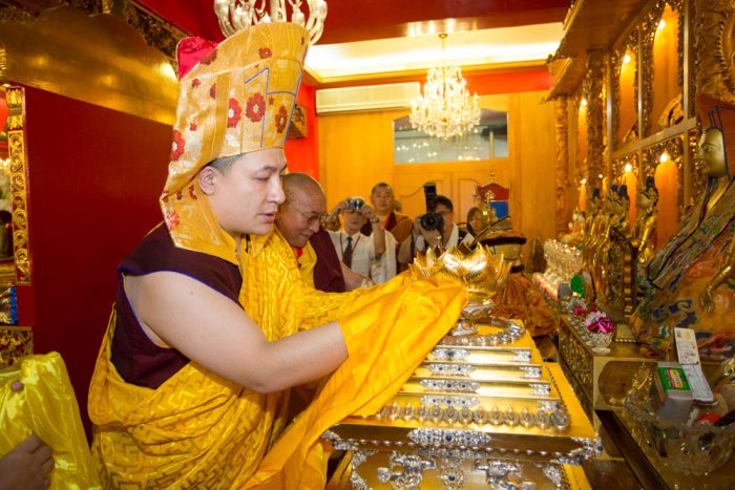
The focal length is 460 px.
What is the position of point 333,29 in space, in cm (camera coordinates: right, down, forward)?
(-36, -227, 489)

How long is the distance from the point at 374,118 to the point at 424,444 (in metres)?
8.02

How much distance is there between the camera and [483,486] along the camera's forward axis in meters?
1.04

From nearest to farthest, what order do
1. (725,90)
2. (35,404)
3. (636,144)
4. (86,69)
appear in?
(35,404) < (725,90) < (86,69) < (636,144)

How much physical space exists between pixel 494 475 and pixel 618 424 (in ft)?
5.36

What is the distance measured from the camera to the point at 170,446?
118 cm

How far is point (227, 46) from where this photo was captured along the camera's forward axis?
1147mm

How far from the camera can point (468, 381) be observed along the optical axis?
108 centimetres

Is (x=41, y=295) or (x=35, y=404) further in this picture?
(x=41, y=295)

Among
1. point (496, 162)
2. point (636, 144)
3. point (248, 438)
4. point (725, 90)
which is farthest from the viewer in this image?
point (496, 162)

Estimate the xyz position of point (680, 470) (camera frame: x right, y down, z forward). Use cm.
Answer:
(99, 72, 147)

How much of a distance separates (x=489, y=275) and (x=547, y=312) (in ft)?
11.5

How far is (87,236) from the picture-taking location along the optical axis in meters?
3.15

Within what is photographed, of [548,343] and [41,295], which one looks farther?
[548,343]

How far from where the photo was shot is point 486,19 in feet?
15.3

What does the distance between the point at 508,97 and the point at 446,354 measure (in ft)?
24.6

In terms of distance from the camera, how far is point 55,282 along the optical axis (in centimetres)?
290

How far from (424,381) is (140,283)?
2.33ft

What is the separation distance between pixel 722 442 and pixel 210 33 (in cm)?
527

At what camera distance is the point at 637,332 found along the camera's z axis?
242cm

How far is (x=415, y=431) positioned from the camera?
946 mm

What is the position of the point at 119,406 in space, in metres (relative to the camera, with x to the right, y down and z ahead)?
(-0.63, 0.41, 1.18)

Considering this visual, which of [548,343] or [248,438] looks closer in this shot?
[248,438]
